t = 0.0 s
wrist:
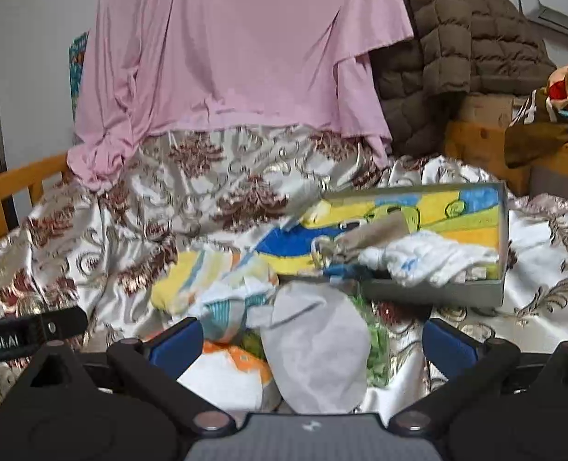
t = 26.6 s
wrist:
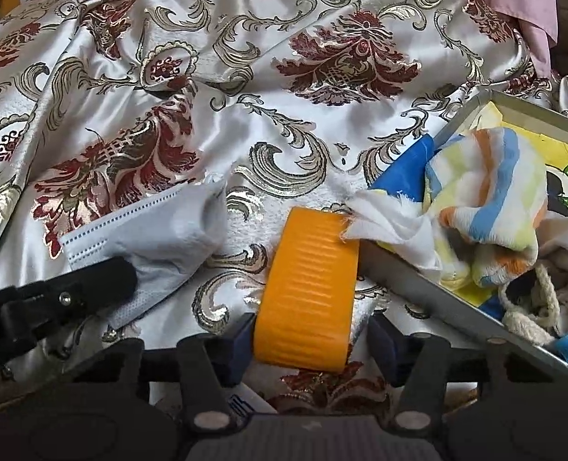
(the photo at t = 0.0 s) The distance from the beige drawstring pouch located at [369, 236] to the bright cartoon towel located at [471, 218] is 17 cm.
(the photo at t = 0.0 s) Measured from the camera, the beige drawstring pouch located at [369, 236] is 44 cm away.
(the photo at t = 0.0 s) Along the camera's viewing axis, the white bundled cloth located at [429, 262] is 32 cm out.
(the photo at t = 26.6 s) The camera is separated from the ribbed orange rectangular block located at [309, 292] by 15 cm.
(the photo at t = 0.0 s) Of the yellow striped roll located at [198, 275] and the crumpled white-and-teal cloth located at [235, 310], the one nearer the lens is the crumpled white-and-teal cloth.
